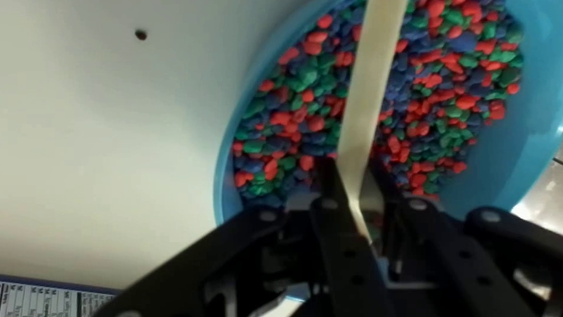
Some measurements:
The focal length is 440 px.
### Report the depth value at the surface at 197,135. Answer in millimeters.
218

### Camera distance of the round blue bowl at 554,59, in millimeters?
196

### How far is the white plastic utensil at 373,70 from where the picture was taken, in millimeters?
143

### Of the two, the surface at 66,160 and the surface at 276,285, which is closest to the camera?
surface at 276,285

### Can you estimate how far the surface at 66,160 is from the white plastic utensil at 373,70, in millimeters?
146

